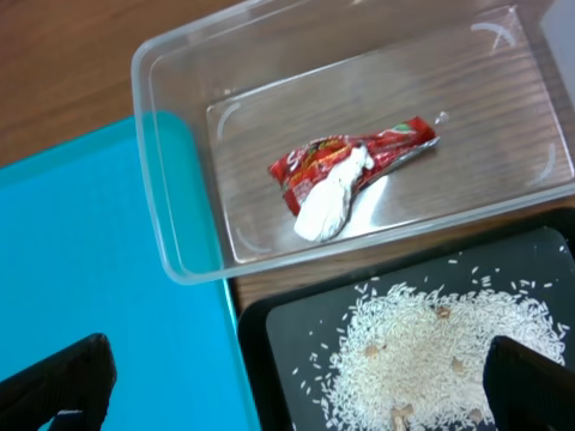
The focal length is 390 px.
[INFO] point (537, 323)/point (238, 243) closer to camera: point (537, 323)
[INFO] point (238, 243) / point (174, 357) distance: 12.0 cm
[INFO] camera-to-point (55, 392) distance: 7.5 cm
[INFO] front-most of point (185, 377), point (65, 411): point (65, 411)
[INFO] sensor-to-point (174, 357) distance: 35.9 cm
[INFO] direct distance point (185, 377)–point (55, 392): 30.5 cm
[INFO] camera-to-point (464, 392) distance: 29.3 cm
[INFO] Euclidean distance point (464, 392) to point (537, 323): 7.6 cm
